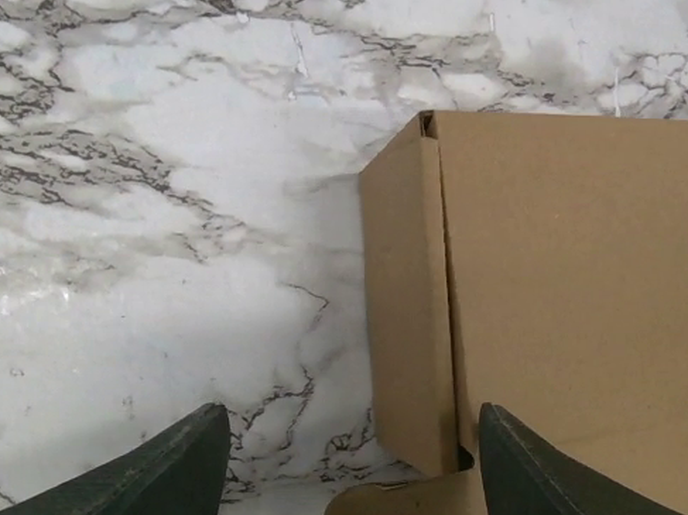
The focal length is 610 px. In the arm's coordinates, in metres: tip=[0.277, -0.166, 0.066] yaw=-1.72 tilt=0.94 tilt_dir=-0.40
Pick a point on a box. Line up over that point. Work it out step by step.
Box: at (627, 275)
Where the gripper would land: (302, 402)
Error right in the image: about 0.082 m
Error up in the image: about 0.039 m
Image right, in the arm's axes = (cos(yaw), sin(yaw)) = (cos(-1.72), sin(-1.72)) = (-0.149, -0.989)
Image up, in the arm's axes = (-sin(yaw), cos(yaw)) = (0.989, -0.149)
Move = error right * image right + error up * image up = 0.082 * (-0.149, -0.989) + 0.039 * (0.989, -0.149) = (0.026, -0.087) m
Target = tip + move = (0.277, -0.166) + (0.026, -0.087) = (0.303, -0.253) m
Length of the move = sqrt(0.026^2 + (-0.087)^2) = 0.091 m
Lined up to begin with (within 0.02 m)? 0.091 >= 0.02, so no
